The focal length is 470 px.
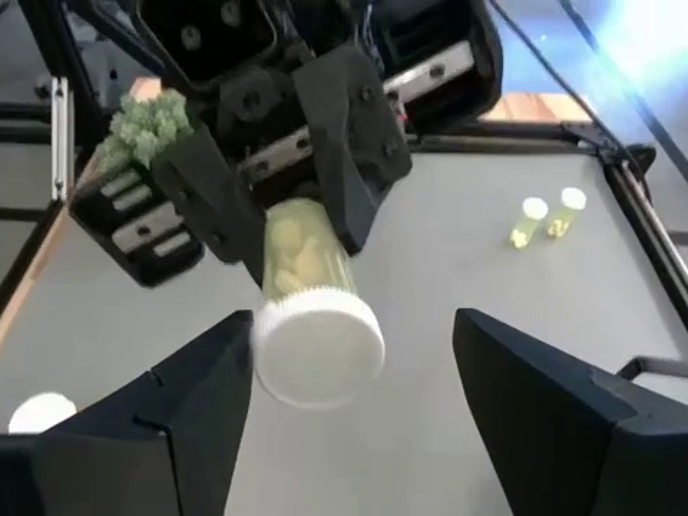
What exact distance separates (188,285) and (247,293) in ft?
0.22

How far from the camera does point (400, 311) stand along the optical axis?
501mm

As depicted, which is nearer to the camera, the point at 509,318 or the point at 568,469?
the point at 568,469

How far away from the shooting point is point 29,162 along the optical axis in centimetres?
199.4

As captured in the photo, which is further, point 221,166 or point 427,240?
point 427,240

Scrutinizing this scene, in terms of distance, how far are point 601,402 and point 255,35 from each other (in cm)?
17.6

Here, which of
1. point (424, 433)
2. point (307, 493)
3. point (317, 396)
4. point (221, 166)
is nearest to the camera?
point (317, 396)

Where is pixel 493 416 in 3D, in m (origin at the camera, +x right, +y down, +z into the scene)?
(0.029, 0.031, 0.092)

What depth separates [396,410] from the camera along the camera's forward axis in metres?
0.43

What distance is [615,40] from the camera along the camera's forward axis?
9.015 feet

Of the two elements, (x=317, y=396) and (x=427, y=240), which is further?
(x=427, y=240)

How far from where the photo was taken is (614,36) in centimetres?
277.3

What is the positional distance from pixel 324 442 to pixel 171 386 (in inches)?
14.60

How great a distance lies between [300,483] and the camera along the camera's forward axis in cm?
38.6

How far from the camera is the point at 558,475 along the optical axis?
0.07 m

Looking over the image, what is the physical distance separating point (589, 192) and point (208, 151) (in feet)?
1.98

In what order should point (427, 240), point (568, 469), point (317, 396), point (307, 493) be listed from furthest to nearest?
point (427, 240)
point (307, 493)
point (317, 396)
point (568, 469)

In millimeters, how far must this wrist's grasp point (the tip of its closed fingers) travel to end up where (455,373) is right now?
375

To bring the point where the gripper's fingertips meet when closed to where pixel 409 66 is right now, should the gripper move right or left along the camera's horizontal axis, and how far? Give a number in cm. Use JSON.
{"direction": "right", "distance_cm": 2.1}

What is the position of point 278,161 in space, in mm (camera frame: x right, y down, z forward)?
(-28, -41, 195)

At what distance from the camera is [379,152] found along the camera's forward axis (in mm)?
186

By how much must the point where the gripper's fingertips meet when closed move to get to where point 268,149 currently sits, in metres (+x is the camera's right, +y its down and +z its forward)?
(-0.036, -0.063, 0.082)

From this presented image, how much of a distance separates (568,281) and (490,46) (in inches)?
16.56

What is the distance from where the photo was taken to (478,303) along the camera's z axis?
512 mm

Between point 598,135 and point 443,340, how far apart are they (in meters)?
0.43

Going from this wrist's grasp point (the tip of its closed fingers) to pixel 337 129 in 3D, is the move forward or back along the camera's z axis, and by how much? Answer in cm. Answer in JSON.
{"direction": "forward", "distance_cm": 4.5}

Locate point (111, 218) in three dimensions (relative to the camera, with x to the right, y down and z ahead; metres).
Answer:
(-0.103, -0.017, 0.201)
